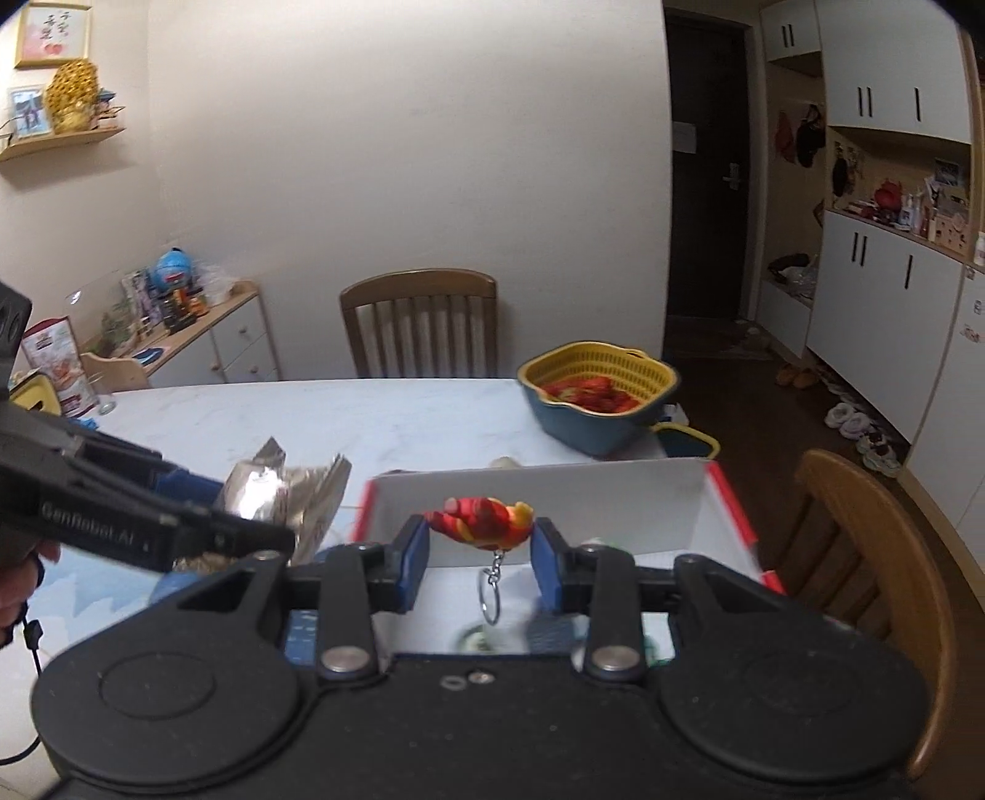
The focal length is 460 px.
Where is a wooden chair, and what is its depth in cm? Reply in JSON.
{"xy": [422, 324], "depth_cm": 135.5}
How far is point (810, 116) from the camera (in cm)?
183.1
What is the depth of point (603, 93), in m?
1.002
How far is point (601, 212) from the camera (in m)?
1.193
